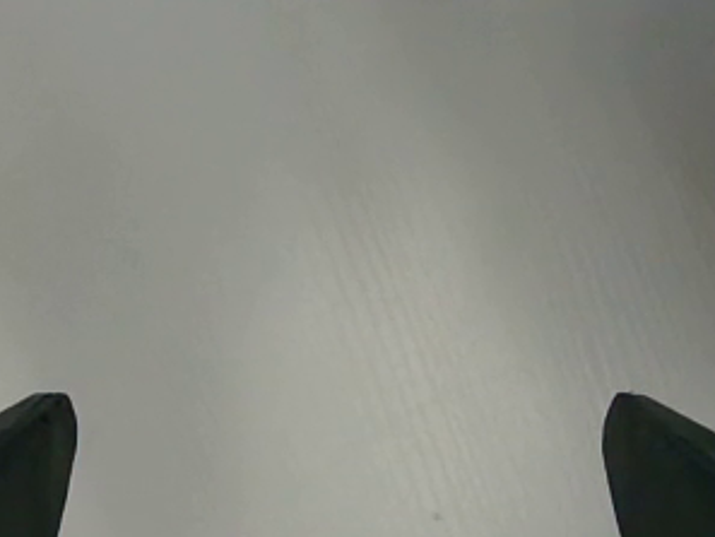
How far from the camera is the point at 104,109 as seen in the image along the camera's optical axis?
30.6 centimetres

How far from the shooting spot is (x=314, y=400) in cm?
30.6

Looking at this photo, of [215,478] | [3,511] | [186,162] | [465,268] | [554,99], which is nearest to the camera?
[3,511]

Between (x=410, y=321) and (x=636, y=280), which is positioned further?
(x=410, y=321)

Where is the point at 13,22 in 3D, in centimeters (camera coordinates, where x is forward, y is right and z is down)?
(30.9, -11.3, -8.1)

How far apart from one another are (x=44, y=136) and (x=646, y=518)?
0.249 meters

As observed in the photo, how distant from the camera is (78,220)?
32.0cm

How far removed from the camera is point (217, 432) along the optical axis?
0.322 meters

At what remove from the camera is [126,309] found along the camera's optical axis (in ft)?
1.059

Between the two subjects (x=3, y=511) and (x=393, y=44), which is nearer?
(x=3, y=511)

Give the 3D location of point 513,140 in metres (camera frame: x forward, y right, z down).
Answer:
(0.262, 0.043, -0.035)

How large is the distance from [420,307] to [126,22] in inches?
5.00

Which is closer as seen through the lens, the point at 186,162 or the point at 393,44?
the point at 393,44

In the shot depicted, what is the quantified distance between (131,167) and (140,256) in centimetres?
3.0

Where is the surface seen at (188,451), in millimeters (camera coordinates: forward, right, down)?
(329, -59, 64)

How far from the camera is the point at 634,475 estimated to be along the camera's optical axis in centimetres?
13.5

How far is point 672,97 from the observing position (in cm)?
24.5

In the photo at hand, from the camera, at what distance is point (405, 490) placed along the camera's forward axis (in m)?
0.303

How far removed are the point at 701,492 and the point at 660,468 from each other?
1.5cm

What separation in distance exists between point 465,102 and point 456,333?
68 millimetres

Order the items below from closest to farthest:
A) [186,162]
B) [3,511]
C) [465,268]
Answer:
1. [3,511]
2. [465,268]
3. [186,162]

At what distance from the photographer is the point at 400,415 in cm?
29.6

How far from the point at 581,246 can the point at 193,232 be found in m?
0.123
